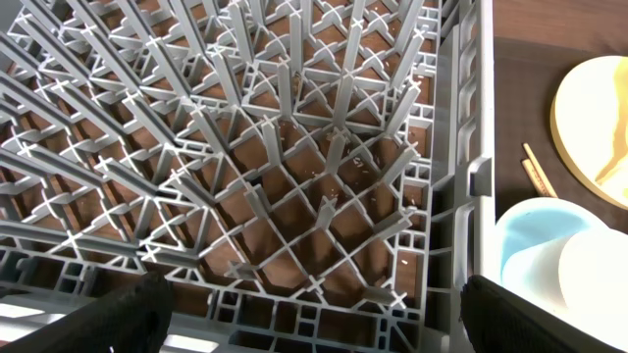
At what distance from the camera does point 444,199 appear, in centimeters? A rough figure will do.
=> 29 centimeters
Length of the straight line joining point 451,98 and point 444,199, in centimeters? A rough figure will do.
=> 9 centimeters
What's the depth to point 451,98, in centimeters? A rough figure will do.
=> 29 centimeters
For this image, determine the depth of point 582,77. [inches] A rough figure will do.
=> 14 inches
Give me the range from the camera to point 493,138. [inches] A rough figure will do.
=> 9 inches
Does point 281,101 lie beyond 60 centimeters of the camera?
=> No
